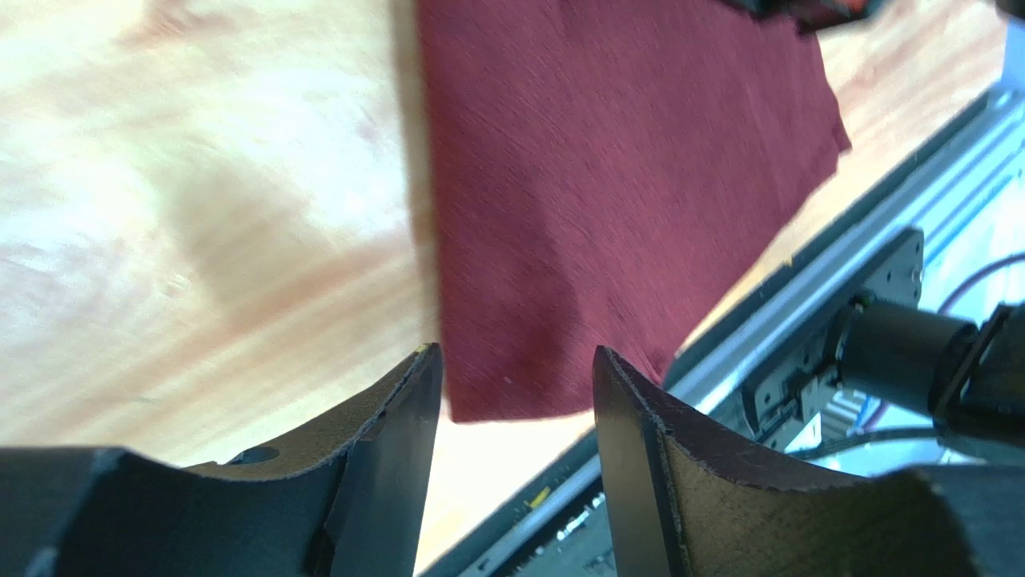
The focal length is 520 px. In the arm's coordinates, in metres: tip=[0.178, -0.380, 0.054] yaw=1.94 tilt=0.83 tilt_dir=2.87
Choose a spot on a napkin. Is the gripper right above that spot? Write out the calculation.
Napkin: pixel (602, 181)
Going straight down, the gripper lands at: (449, 320)
Gap right in the picture ≈ 0.068 m
Gap up in the picture ≈ 0.048 m
Picture right, in the arm's axes = (cos(yaw), sin(yaw)) = (cos(1.94), sin(1.94)) = (-0.361, 0.933)
Picture up, in the arm's axes = (-sin(yaw), cos(yaw)) = (-0.933, -0.361)
Move = gap right × picture right + gap up × picture up = 0.068 × (-0.361, 0.933) + 0.048 × (-0.933, -0.361) = (-0.069, 0.046) m
New position = tip + move = (0.178, -0.380) + (-0.069, 0.046) = (0.109, -0.334) m
Distance to move = √((-0.069)² + 0.046²) = 0.083 m
Lined up (within 0.02 m)? 0.083 ≥ 0.02, so no
